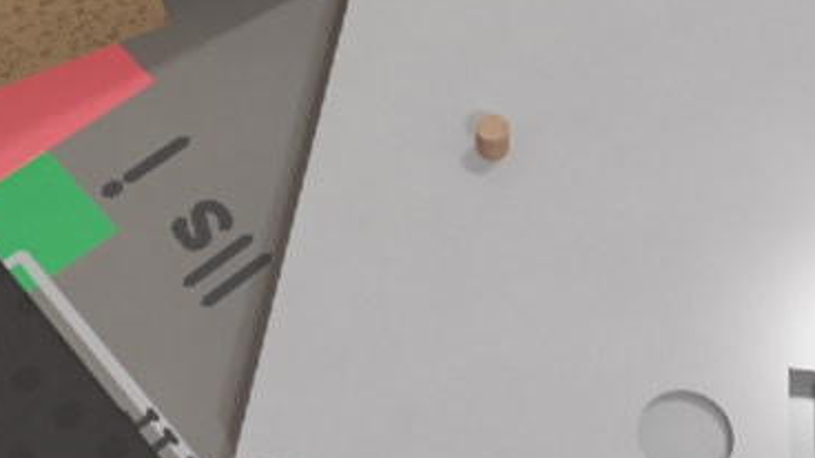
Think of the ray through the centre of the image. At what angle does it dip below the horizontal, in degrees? 59
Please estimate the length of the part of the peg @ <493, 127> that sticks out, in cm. 1.0
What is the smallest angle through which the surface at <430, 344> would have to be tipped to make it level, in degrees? 0
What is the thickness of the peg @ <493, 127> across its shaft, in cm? 0.9
